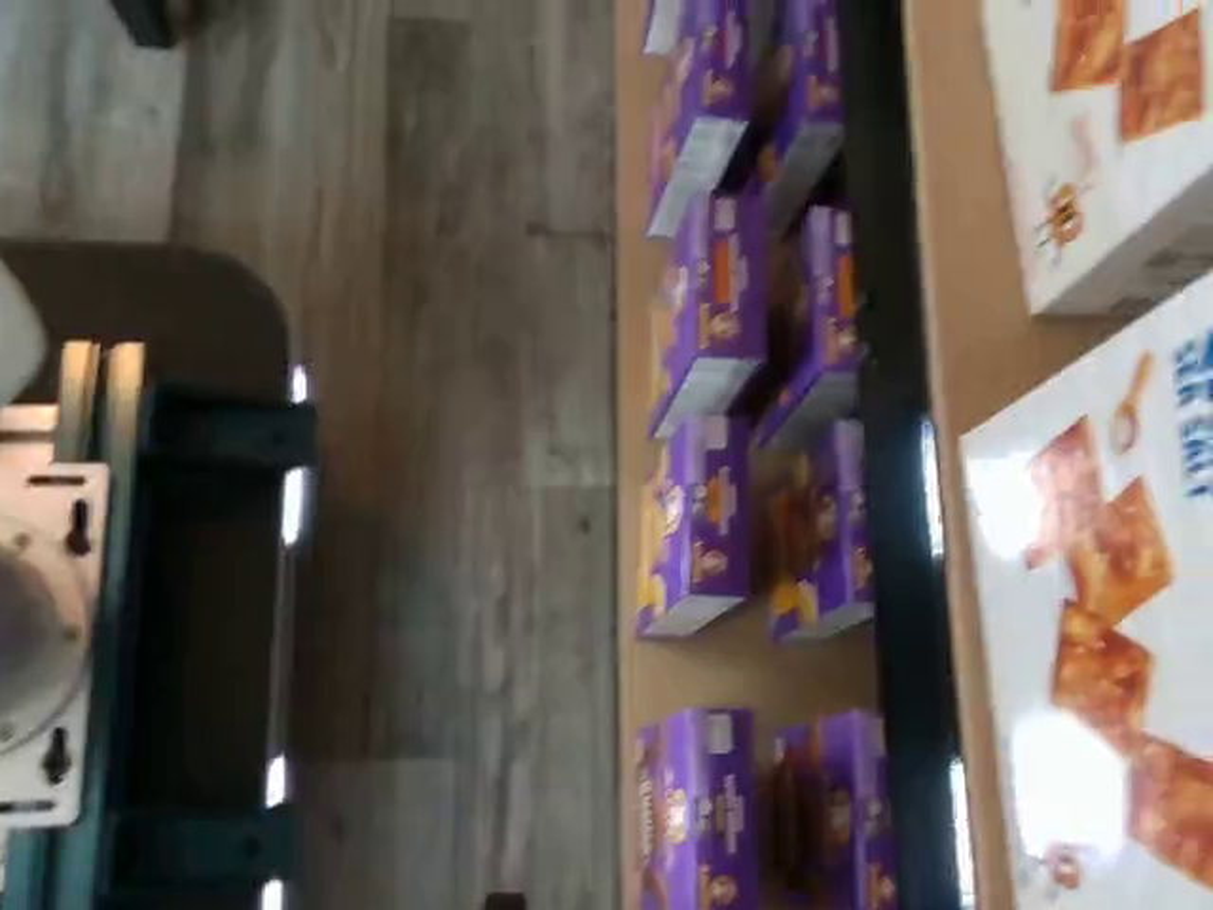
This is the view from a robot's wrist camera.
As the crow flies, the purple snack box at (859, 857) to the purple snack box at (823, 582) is 200 mm.
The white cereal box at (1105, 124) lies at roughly 329 mm from the camera.
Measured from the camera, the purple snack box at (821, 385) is 899 mm away.
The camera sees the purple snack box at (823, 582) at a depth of 870 mm.
